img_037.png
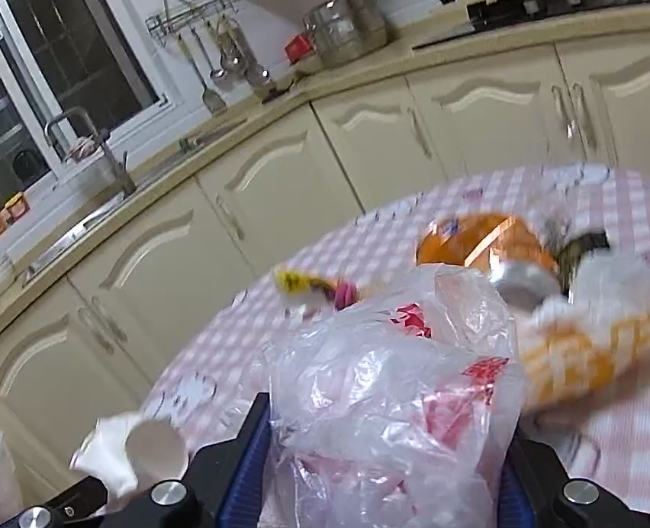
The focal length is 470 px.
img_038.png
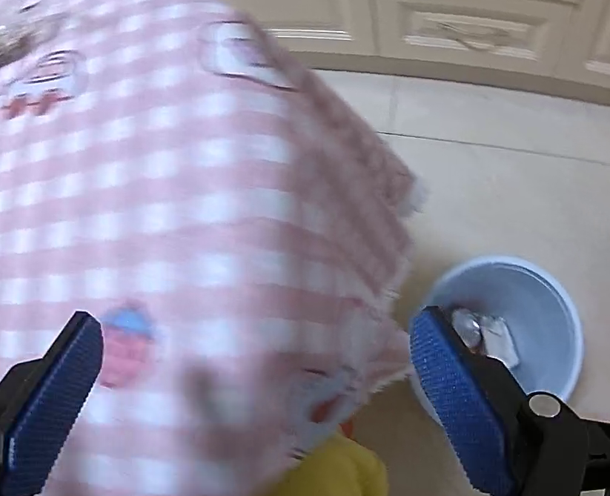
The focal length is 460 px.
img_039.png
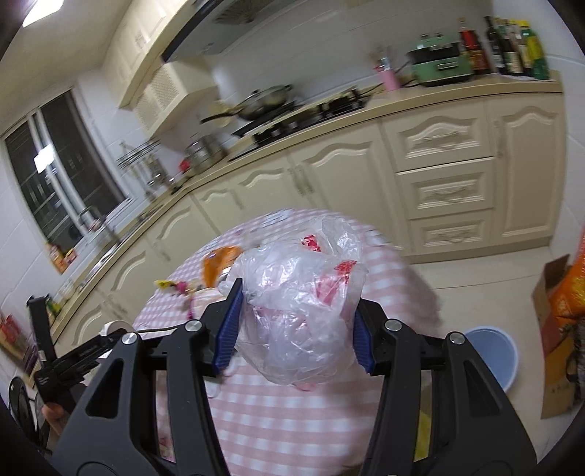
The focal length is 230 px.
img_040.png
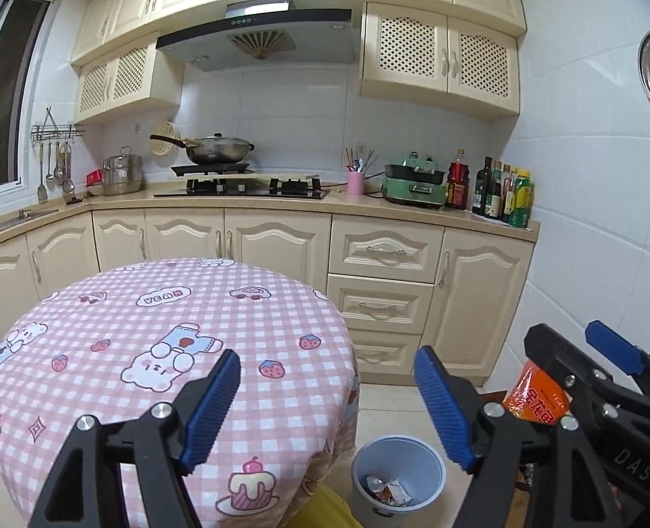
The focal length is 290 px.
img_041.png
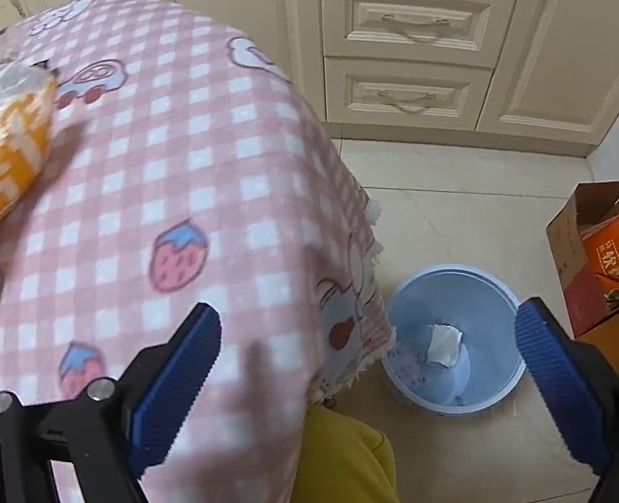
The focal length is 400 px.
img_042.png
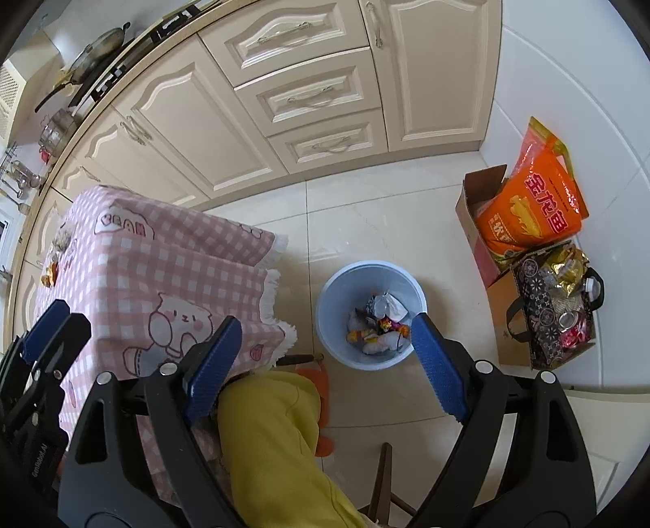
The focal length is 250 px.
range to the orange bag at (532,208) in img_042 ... 47.3 cm
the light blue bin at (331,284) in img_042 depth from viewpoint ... 56.9 cm
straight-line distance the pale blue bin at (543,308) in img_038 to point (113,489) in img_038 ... 62.7 cm
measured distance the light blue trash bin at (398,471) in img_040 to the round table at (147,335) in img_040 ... 80.2 cm
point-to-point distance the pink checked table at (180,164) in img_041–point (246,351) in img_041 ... 9.5 cm
